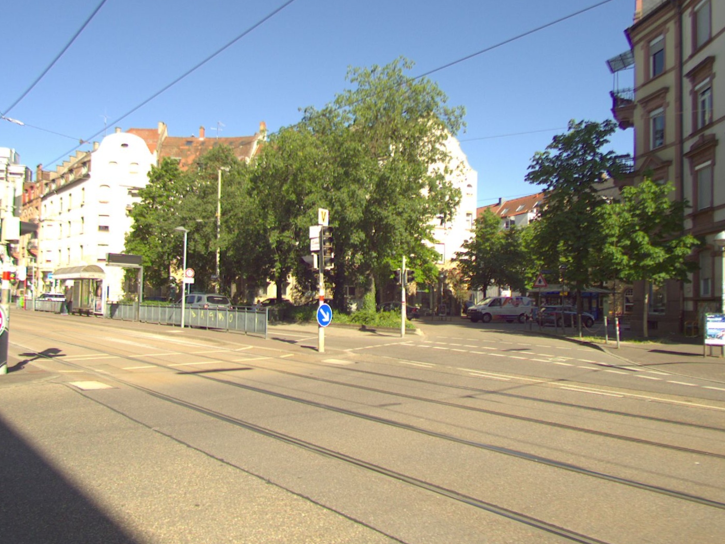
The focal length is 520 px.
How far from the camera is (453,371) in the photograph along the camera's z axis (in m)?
11.9

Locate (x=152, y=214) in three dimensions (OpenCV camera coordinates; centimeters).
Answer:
(-1866, -492, 4459)

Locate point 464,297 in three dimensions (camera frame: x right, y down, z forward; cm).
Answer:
(1039, 258, 5505)

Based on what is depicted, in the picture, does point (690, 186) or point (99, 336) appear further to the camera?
point (690, 186)

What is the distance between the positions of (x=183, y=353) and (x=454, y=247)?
43795mm

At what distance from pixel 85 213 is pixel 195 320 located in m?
48.0

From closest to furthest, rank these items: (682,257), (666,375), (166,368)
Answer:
(166,368)
(666,375)
(682,257)

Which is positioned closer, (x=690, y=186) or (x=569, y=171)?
(x=690, y=186)

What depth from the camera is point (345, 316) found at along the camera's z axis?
3053cm

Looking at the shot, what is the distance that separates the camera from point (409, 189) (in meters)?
24.9

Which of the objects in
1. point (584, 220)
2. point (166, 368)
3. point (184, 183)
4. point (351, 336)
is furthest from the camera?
point (184, 183)

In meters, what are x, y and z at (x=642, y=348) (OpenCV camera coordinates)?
(9.66, 2.61, 19.10)

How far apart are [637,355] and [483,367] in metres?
7.56

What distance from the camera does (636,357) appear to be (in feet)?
56.1

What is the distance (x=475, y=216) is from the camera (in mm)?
56920

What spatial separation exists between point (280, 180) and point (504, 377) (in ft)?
62.7

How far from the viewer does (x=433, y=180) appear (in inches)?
1104

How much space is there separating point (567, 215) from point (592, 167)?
260cm

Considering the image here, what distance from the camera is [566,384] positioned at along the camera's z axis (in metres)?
10.2

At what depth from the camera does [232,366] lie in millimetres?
11550

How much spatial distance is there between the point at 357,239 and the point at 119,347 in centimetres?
1182

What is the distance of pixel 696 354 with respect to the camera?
1729 cm

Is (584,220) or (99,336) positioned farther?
(584,220)
